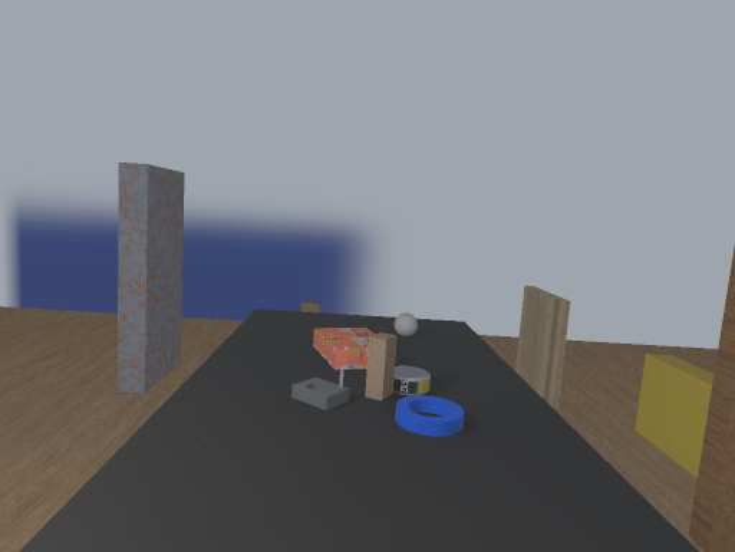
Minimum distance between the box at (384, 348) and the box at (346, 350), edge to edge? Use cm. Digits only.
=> 13
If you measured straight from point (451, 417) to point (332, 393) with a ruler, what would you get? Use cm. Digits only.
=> 21
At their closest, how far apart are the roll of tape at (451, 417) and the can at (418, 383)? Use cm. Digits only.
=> 6
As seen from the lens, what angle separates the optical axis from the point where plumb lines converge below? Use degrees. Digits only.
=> 83
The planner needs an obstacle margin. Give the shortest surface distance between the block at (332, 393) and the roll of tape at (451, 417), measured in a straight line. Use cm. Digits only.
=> 10
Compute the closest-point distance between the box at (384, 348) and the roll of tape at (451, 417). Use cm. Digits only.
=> 5
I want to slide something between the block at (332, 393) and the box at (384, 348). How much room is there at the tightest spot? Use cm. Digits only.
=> 4
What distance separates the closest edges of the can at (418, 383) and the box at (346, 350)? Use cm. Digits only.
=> 9
